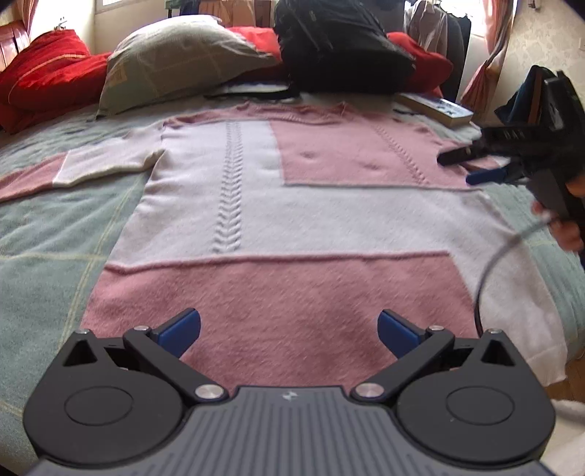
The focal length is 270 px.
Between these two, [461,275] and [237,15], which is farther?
[237,15]

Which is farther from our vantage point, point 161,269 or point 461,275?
point 461,275

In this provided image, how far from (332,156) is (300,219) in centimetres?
13.0

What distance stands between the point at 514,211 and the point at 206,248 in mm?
434

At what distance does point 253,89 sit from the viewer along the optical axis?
1.936ft

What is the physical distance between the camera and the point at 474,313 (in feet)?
0.587

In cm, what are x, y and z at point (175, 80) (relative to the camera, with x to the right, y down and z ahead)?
(-26.3, -38.3, 50.2)

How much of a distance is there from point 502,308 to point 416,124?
40.1 centimetres

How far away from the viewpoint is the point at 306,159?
0.313 meters

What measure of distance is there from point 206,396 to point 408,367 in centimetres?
5.6

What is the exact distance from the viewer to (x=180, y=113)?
0.454 m

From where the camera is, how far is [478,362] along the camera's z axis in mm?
63

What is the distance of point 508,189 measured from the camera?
0.367m

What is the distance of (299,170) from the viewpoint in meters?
0.292

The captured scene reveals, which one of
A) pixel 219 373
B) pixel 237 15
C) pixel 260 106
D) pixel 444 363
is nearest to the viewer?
pixel 444 363

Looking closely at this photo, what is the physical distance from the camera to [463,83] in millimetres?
1574

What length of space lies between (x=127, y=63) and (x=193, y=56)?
176mm

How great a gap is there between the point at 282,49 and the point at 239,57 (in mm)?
111

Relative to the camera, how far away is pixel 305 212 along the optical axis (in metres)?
0.243

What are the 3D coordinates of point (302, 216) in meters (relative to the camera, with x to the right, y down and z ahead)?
(0.011, -0.026, 0.239)

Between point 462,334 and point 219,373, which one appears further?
point 462,334

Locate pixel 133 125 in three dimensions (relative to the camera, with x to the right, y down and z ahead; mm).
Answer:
(-292, -226, 413)

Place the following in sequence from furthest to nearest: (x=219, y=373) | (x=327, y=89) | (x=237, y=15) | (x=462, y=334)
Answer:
(x=237, y=15)
(x=327, y=89)
(x=462, y=334)
(x=219, y=373)
